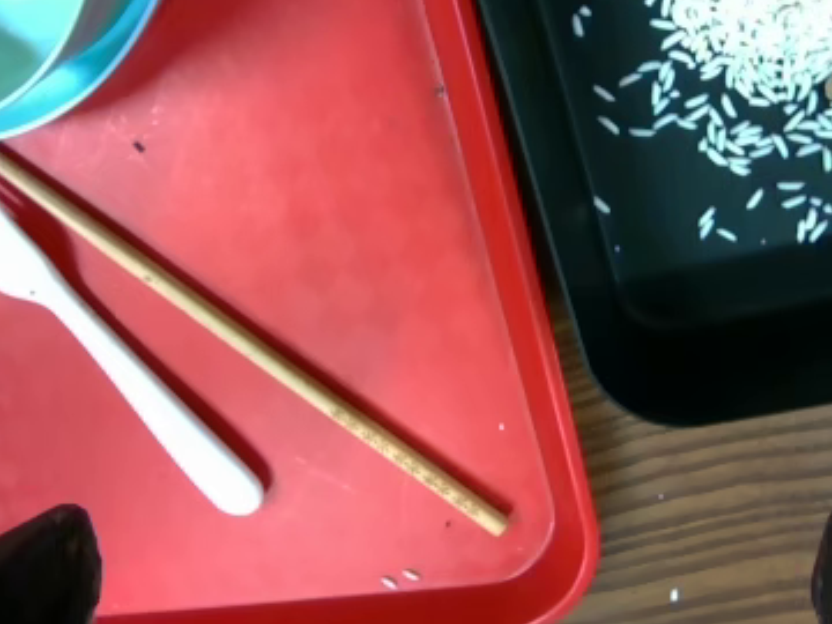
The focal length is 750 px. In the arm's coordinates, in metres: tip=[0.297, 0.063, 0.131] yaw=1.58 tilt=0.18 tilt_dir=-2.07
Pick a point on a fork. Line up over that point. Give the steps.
Fork: pixel (149, 396)
Spot straight below the gripper: (526, 249)
Gap right in the image ≈ -0.131 m
Gap up in the image ≈ -0.065 m
Image right, in the arm's axes = (cos(yaw), sin(yaw)) = (cos(1.58), sin(1.58)) = (-0.009, 1.000)
Image up, in the arm's axes = (-sin(yaw), cos(yaw)) = (-1.000, -0.009)
Move = gap right · image right + gap up · image up = -0.131 · (-0.009, 1.000) + (-0.065) · (-1.000, -0.009) = (0.066, -0.130) m
Goal = tip + move = (0.297, 0.063) + (0.066, -0.130) = (0.363, -0.067) m
Length of the move = √(0.066² + (-0.130)²) = 0.146 m
Lined up before the move (within 0.02 m)? 0.146 ≥ 0.02, so no
